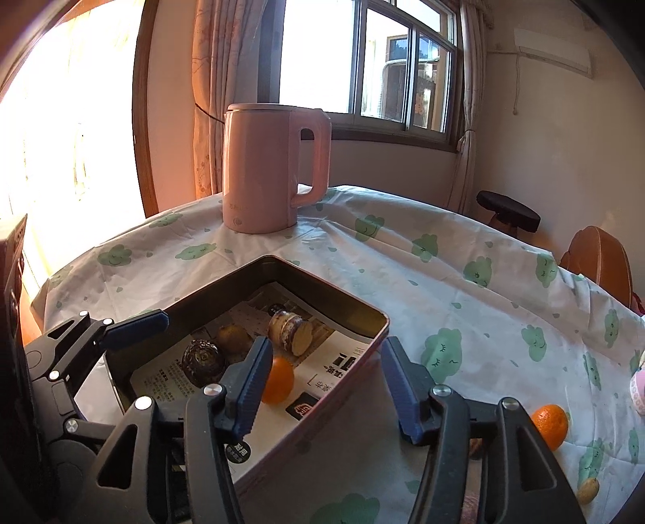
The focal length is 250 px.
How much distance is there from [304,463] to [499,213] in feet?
6.64

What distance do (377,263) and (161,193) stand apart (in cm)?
97.2

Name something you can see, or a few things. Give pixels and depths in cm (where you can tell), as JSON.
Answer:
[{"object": "tablecloth", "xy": [464, 290], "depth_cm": 29.4}, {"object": "small yellowish fruit", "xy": [587, 490]}]

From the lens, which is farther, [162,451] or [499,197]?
[499,197]

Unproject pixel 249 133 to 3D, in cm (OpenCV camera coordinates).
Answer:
(-11.2, -21.5, 31.2)

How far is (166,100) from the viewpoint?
0.62 m

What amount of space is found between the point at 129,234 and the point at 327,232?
348mm

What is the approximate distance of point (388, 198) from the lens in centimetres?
40.4

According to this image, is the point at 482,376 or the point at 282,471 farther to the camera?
the point at 482,376

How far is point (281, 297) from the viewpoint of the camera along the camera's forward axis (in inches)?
10.38

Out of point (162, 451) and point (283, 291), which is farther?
point (283, 291)

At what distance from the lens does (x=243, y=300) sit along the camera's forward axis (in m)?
0.26

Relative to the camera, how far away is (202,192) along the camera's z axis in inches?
34.21

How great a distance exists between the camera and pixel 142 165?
720 millimetres

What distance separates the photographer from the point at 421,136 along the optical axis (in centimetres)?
157.0

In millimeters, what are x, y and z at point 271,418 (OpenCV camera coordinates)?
(-40, 104, 158)

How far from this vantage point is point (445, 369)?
0.651 feet

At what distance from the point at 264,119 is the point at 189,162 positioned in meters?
0.74
